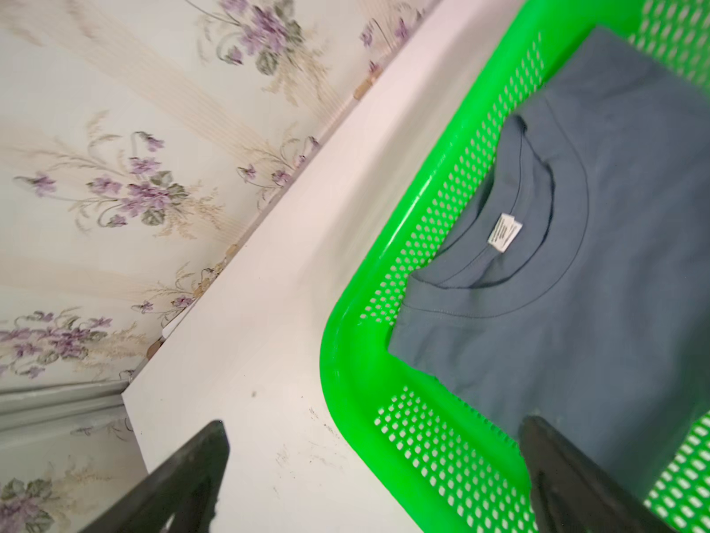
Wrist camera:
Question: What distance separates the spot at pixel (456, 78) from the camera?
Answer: 319 millimeters

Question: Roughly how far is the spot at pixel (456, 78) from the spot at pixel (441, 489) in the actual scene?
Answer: 358 millimeters

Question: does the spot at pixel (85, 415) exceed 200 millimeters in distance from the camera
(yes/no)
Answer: yes

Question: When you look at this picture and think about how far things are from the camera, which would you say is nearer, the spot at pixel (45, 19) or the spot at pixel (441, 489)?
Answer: the spot at pixel (441, 489)

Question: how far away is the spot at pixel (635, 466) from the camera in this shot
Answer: 188 millimeters

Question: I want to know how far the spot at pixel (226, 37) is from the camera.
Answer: 285 millimeters

